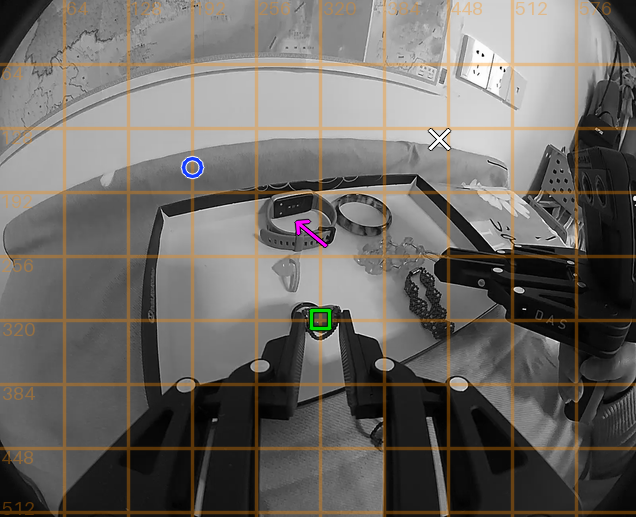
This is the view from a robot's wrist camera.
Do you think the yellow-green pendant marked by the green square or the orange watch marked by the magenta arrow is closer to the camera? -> the yellow-green pendant
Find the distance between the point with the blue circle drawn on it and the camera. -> Somewhere near 246 mm.
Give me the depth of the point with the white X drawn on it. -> Somewhere near 365 mm.
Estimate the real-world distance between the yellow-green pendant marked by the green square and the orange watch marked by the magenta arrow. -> Just about 129 mm.
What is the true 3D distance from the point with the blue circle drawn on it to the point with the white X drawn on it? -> Around 397 mm.
